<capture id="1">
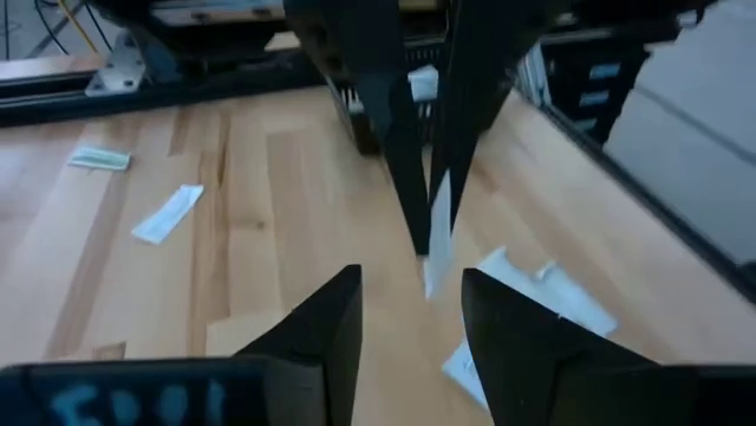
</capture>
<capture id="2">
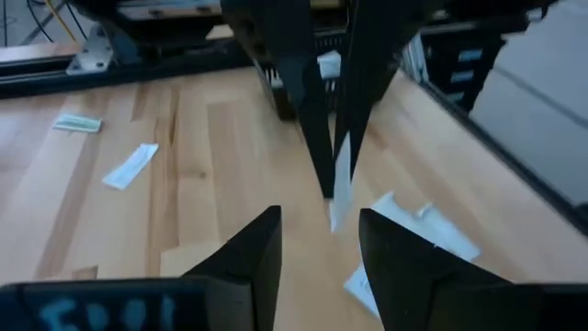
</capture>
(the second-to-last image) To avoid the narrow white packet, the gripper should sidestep right.
